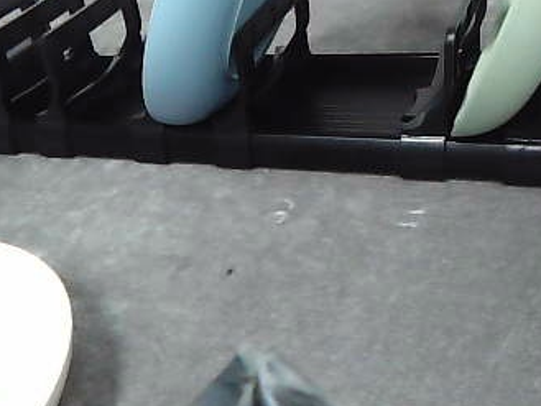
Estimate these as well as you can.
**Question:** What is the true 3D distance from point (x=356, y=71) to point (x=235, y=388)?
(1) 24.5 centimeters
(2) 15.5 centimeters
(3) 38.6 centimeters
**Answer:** (3)

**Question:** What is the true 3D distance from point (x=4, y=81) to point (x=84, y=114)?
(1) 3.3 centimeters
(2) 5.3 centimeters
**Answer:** (2)

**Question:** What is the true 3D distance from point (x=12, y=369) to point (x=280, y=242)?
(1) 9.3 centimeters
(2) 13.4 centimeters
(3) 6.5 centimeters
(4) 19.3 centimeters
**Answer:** (2)

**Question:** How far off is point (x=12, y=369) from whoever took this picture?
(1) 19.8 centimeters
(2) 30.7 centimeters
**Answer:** (2)

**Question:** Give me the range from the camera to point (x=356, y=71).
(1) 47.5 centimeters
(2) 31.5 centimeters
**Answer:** (1)

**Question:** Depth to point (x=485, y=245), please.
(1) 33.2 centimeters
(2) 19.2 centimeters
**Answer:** (1)

